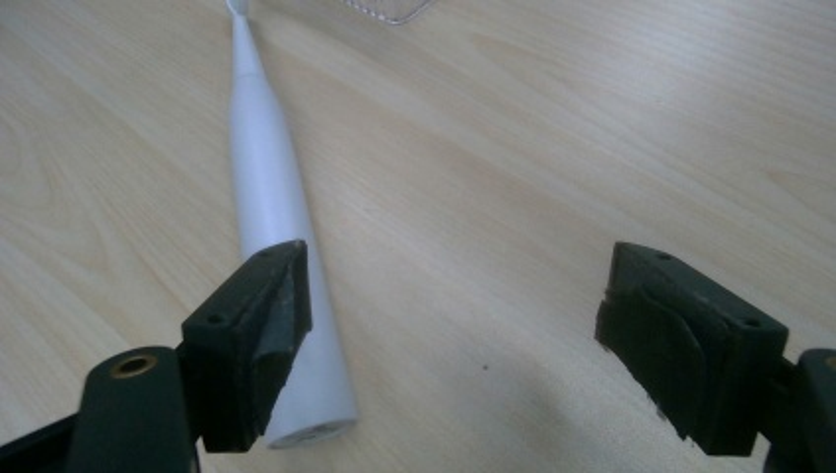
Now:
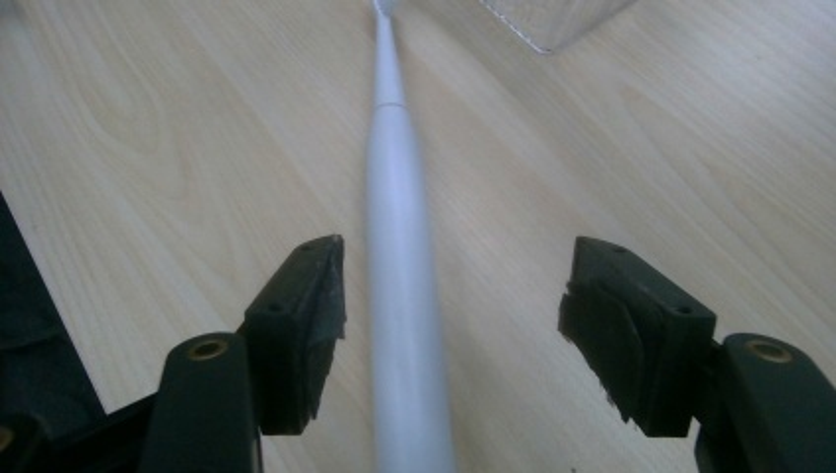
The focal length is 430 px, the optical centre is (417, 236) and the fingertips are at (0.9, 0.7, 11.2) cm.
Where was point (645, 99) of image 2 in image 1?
[495, 40]
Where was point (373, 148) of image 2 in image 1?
[234, 119]
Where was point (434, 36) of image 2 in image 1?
[293, 28]
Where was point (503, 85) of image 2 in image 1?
[363, 54]
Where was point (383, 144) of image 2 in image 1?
[242, 113]
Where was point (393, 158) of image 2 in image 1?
[254, 120]
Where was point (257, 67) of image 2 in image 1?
[124, 84]
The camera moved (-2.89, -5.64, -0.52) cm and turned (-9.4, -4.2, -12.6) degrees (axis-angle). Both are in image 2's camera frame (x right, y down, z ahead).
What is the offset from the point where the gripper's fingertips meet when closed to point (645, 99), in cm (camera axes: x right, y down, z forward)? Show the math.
In image 1: (495, 40)
Lens distortion: small
Corrected for the turn = (495, 40) rotated by (9.4, 4.2, 12.6) degrees = (591, -29)
Parallax in y = -29 − 99 = -128 px
Pixels from centre = -29 − 236 = -265 px
Depth = (focal length × move down − pixels from centre × move ahead) ÷ parallax = (430 × (-5.64) − (-265) × (-0.52)) ÷ (-128) = (-2425.2 − 137.8) ÷ (-128) = -2563 ÷ (-128) = 20.0 cm
Right of the camera ≈ 10.7 cm
Down from the camera ≈ -6.5 cm
Offset = (right, down, depth) − fingertips = (10.7, -6.5, 20.0) − (0.9, 0.7, 11.2) = (9.8, -7.2, 8.8) cm
If I closed now, would that point be between the fingertips? no
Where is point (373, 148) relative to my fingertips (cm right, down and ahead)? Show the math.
In image 1: (234, 119)
Lens distortion: small
Corrected for the turn = (234, 119) rotated by (9.4, 4.2, 12.6) degrees = (298, 7)
Parallax in y = 7 − 148 = -141 px
Pixels from centre = 7 − 236 = -229 px
Depth = (focal length × move down − pixels from centre × move ahead) ÷ parallax = (430 × (-5.64) − (-229) × (-0.52)) ÷ (-141) = (-2425.2 − 119.08) ÷ (-141) = -2544.28 ÷ (-141) = 18.0 cm
Right of the camera = (x − centre x) × depth ÷ focal length = (373 − 417) × 18.0 ÷ 430 = -1.8 cm
Down from the camera = (y − centre y) × depth ÷ focal length = (148 − 236) × 18.0 ÷ 430 = -3.7 cm
Offset = (right, down, depth) − fingertips = (-1.8, -3.7, 18.0) − (0.9, 0.7, 11.2) = (-2.7, -4.4, 6.8) cm
If I closed now, would that point be between the fingertips? no
